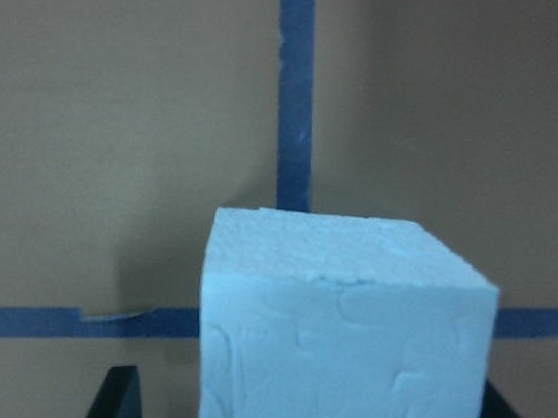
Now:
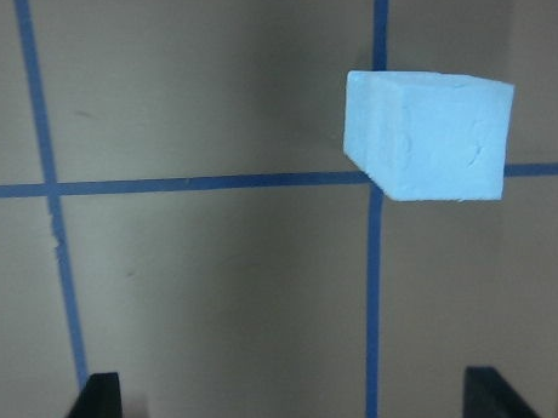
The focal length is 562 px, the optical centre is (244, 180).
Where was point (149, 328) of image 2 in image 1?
out of view
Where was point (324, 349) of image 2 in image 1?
out of view
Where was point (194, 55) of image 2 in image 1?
out of view
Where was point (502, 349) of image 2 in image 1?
out of view
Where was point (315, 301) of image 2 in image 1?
out of view
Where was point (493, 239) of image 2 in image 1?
out of view
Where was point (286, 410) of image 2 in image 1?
out of view
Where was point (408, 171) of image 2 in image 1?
out of view
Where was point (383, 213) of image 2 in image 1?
out of view
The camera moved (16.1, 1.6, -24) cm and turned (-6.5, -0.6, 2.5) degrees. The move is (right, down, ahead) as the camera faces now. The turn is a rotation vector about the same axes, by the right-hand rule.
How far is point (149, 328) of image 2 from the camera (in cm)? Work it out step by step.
Match in image 1: out of view, so can't triangulate
Estimated depth ≈ 45.2 cm
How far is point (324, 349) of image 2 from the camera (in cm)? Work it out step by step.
Match in image 1: out of view, so can't triangulate
Estimated depth ≈ 45.8 cm
